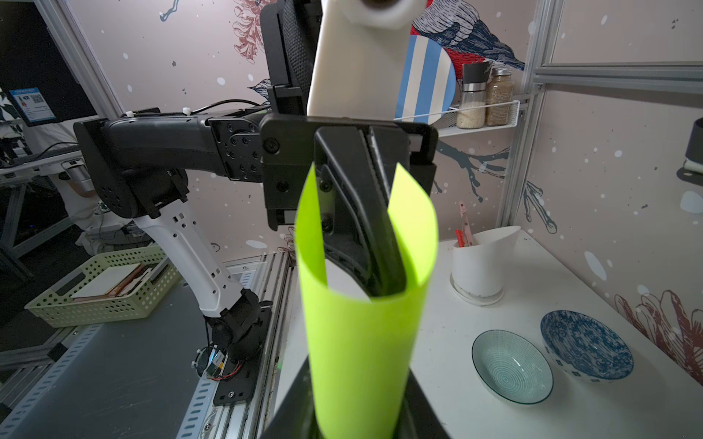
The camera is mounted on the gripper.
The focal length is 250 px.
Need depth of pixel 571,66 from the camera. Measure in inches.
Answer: 21.0 inches.
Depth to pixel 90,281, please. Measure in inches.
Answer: 29.4 inches.
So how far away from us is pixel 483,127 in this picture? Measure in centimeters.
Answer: 59.2 centimeters.
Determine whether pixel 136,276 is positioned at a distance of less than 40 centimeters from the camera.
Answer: No.
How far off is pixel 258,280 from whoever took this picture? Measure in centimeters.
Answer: 71.5 centimeters.
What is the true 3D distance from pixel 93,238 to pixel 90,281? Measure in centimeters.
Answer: 64.0 centimeters.
